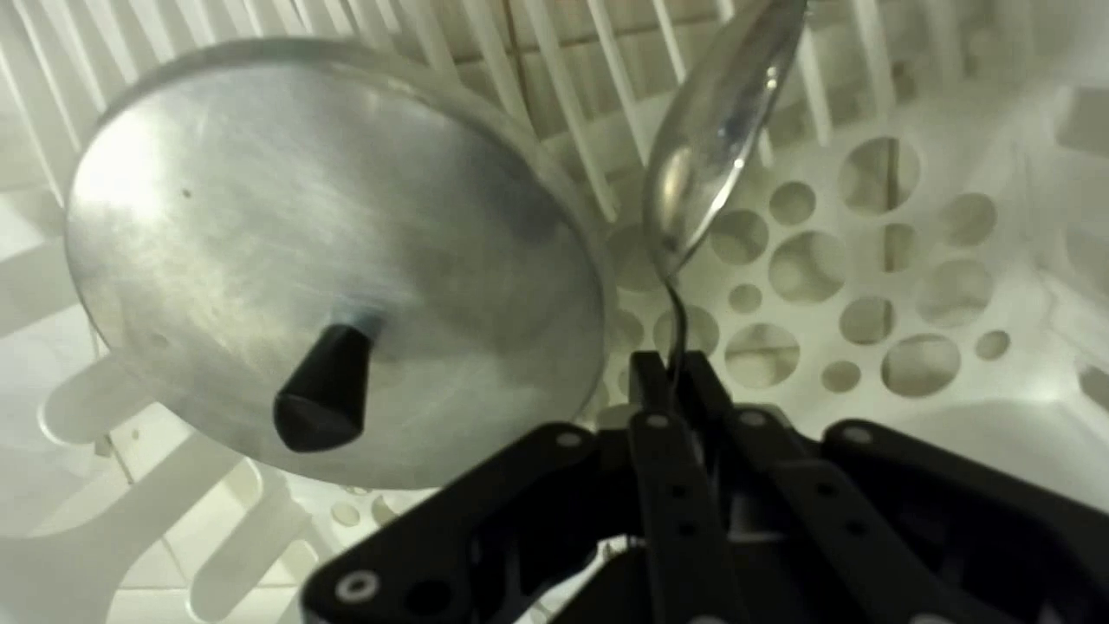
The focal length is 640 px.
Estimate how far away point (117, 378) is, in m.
0.23
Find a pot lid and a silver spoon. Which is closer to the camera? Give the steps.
Pot lid: at (333, 256), depth ≈ 17.1 cm
Silver spoon: at (714, 129), depth ≈ 14.0 cm
Compare the depths: 14.0 < 17.1
Answer: silver spoon
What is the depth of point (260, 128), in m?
0.15
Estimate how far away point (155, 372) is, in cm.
19.9
